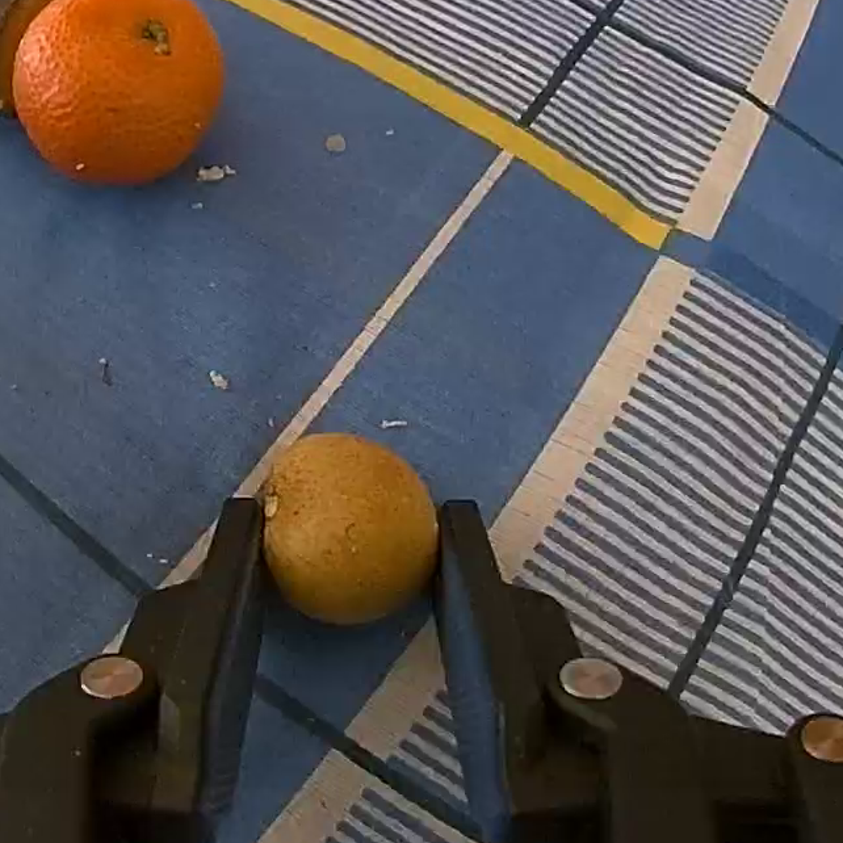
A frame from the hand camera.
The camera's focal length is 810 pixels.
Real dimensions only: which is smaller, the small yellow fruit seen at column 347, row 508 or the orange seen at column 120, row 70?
small yellow fruit

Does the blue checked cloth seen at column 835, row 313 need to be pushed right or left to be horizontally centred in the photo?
left

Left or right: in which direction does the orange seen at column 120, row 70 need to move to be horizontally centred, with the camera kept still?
right

